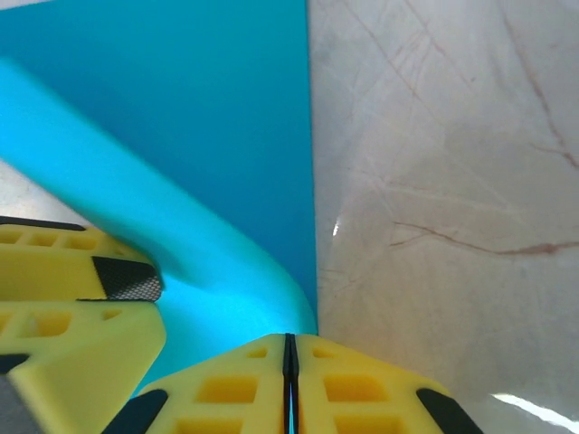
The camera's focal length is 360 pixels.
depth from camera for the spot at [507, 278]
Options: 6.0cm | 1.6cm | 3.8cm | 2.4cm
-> 6.0cm
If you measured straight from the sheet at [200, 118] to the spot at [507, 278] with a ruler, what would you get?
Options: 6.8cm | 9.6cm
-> 6.8cm
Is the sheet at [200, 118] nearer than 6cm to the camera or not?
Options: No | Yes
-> No
